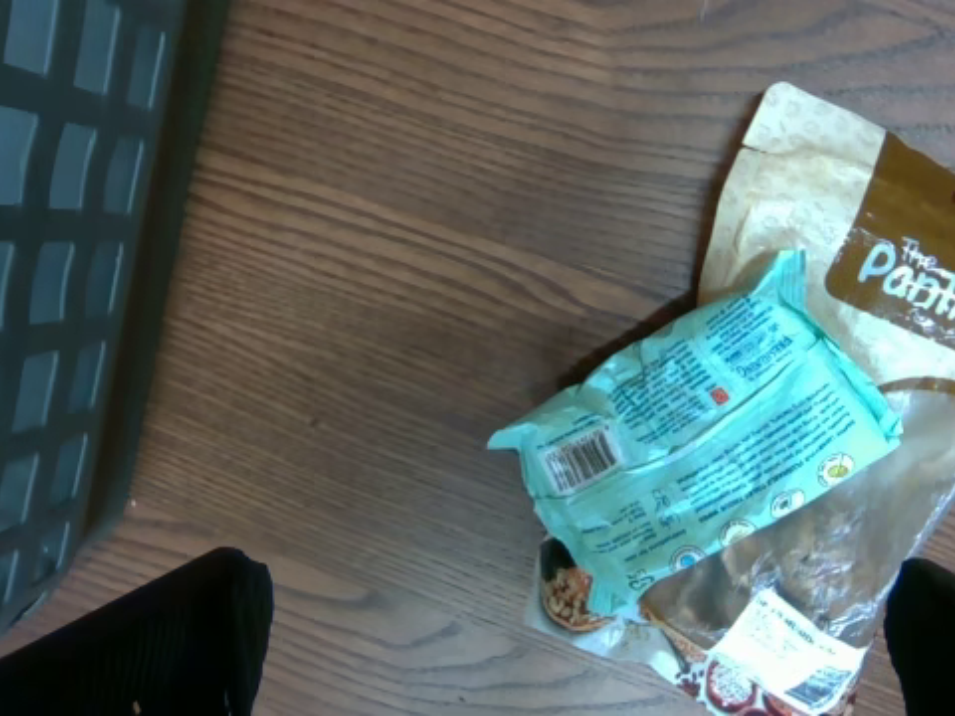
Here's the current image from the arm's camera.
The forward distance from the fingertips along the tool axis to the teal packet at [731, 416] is 11.3 centimetres.
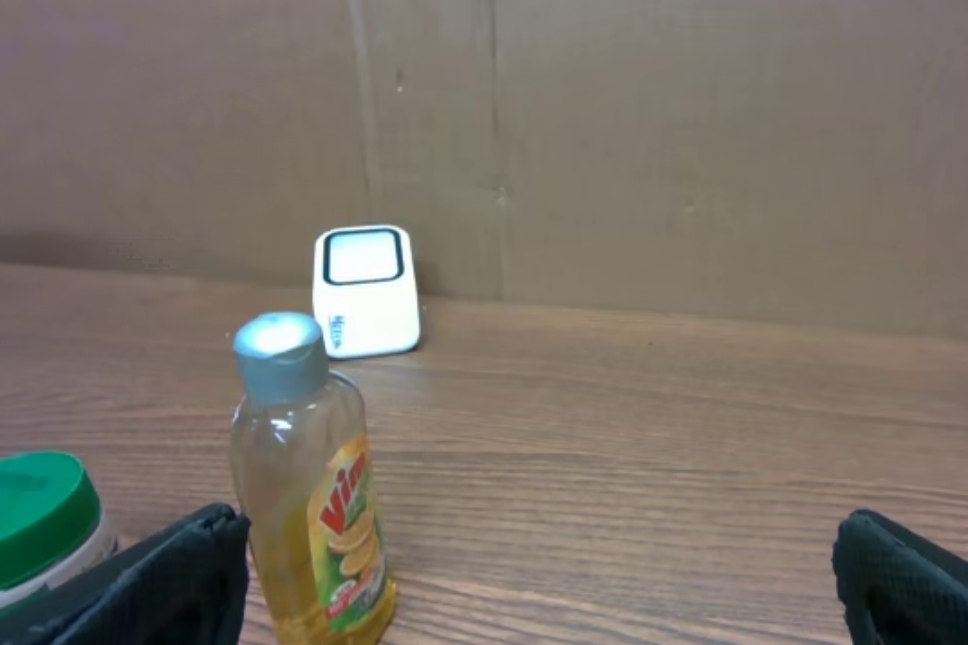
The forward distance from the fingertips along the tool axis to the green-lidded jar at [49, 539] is 8.8 centimetres.
